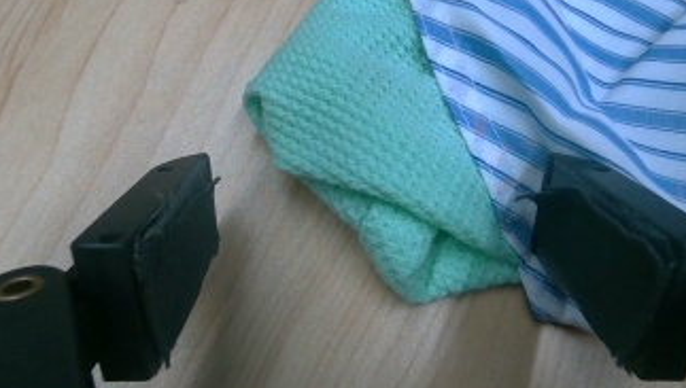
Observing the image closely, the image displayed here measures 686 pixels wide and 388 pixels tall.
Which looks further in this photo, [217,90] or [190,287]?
[217,90]

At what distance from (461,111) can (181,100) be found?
0.071 m

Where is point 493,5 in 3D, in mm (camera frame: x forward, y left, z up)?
(99, -33, 41)

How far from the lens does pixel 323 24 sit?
3.84 inches

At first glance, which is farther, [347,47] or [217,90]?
[217,90]

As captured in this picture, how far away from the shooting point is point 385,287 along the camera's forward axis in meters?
0.102

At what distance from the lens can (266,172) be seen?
111 mm

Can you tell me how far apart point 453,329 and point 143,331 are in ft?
0.207

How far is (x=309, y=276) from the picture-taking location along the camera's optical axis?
0.102 meters

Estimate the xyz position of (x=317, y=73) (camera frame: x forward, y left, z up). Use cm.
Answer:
(9.2, 0.5, 2.4)

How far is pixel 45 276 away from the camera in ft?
0.209

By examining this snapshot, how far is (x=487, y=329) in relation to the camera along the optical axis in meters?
0.100

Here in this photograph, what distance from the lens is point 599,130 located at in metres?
0.091

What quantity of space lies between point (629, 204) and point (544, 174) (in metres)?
0.020

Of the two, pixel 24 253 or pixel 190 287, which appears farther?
pixel 24 253

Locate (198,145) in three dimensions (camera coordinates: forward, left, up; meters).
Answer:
(0.113, 0.036, 0.012)

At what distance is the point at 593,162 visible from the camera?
0.082 meters

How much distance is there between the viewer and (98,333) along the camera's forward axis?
0.218 ft

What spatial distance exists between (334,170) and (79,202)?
0.198ft

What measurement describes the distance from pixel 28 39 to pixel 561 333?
0.153 m
